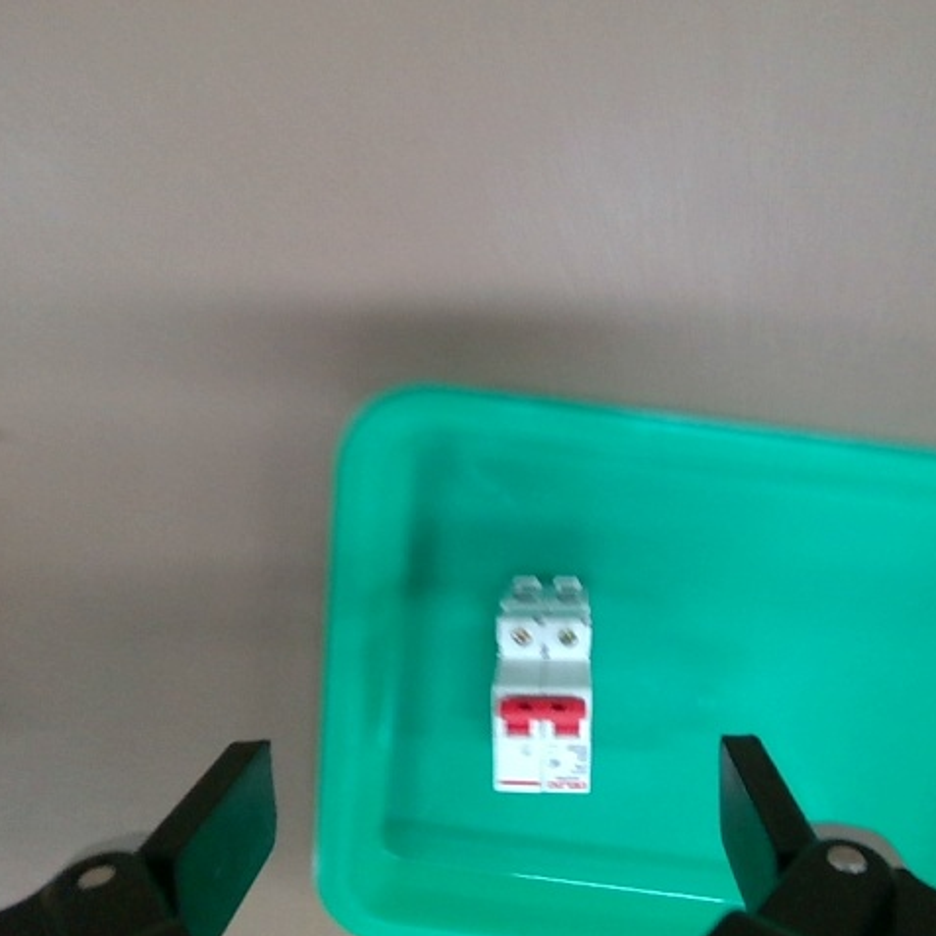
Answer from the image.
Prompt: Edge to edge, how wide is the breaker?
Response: 3.6 cm

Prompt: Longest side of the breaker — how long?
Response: 8.3 cm

